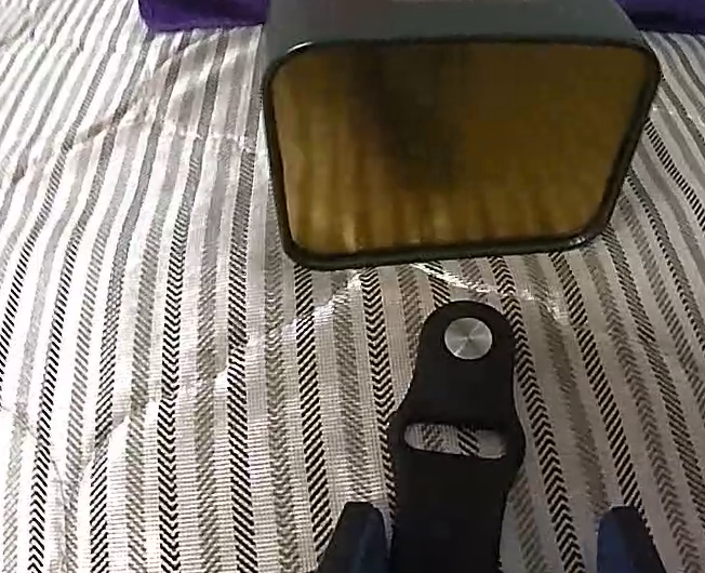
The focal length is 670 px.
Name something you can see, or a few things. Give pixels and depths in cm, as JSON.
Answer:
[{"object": "dark tin", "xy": [460, 38], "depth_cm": 11.6}, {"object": "black strap", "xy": [451, 524], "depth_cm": 12.2}]

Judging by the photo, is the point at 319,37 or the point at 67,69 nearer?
the point at 319,37

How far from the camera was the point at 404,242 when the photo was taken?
158mm

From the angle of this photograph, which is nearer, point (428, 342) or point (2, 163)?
point (428, 342)

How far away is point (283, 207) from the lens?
0.478ft

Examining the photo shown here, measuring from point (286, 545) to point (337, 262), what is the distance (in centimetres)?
6.9

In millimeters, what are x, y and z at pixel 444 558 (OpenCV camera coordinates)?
(16, 51, 118)

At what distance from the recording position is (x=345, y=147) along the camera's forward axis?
0.13 meters

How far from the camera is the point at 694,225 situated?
16.9cm

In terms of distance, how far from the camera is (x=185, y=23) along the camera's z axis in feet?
0.78

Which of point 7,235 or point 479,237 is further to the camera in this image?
point 7,235

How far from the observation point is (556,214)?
155mm

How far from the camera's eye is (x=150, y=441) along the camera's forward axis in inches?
5.41

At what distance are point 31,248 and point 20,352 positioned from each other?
0.04 m

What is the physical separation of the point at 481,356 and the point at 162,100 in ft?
0.46

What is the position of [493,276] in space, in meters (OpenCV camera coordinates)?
(0.034, -0.003, 0.159)

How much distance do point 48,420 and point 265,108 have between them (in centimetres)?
8.5

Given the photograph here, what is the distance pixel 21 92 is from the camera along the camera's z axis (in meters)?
0.23
